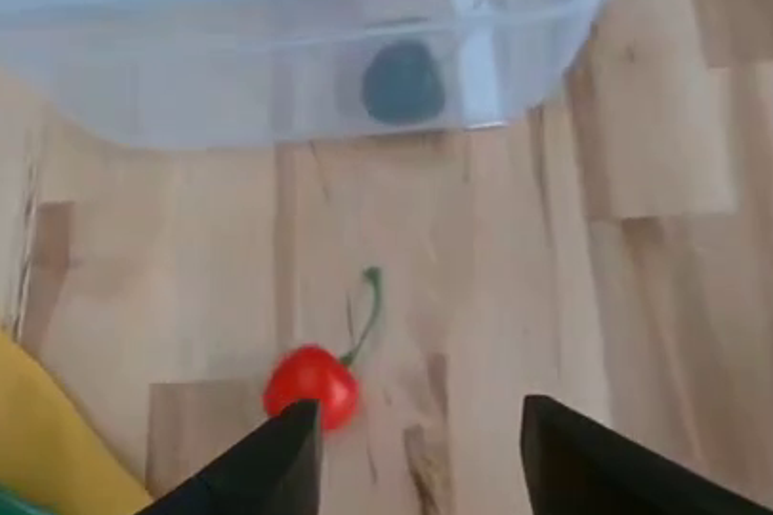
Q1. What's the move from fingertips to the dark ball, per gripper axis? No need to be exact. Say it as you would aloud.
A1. zero centimetres left, then six centimetres up, then eight centimetres forward

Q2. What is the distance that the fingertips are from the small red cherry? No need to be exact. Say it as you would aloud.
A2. six centimetres

